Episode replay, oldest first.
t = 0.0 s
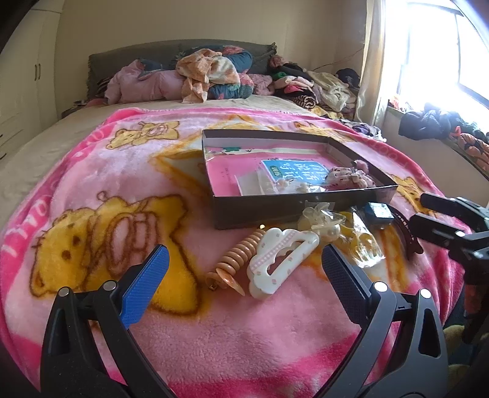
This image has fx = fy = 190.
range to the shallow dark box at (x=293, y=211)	8 in
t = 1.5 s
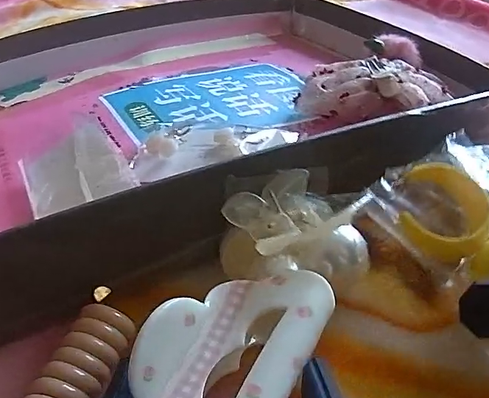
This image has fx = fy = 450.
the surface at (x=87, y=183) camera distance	6 in
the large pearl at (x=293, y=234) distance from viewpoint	5 in
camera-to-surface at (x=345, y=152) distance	6 in
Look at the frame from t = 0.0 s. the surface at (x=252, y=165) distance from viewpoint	12 in
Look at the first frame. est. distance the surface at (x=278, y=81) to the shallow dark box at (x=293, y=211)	70 in
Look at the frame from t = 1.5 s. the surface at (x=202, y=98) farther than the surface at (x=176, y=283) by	4 in
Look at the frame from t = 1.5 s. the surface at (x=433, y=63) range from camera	11 in
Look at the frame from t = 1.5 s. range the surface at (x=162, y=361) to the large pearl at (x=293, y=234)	2 in
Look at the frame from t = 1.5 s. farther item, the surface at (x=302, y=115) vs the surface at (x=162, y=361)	The surface at (x=302, y=115)
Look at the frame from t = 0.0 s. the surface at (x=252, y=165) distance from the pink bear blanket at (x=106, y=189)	9 in
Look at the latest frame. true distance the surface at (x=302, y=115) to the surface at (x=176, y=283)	5 in
